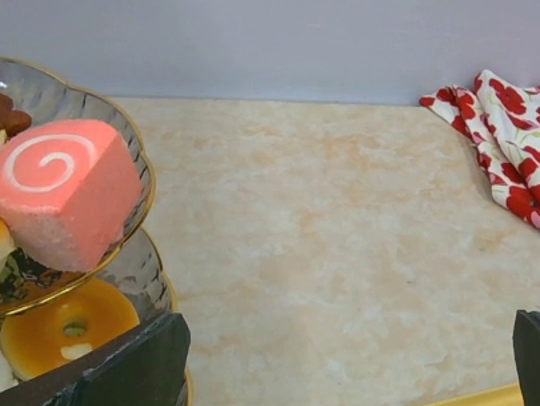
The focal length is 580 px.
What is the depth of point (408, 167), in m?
0.691
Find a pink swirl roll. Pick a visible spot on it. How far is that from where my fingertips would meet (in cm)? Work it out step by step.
Where the fingertips would meet: at (348, 326), depth ≈ 14.9 cm
Pink swirl roll: at (60, 191), depth ≈ 21.4 cm
Ahead = object depth − fingertip depth = 21.4 − 14.9 = 6.5 cm
Right of the fingertips ≈ -10.7 cm
Down from the fingertips ≈ -4.1 cm
Total distance = √(ahead² + right² + down²) = √(6.5² + (-10.7)² + (-4.1)²) = 13.2 cm
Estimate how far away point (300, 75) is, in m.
0.754
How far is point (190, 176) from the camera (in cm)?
61.5
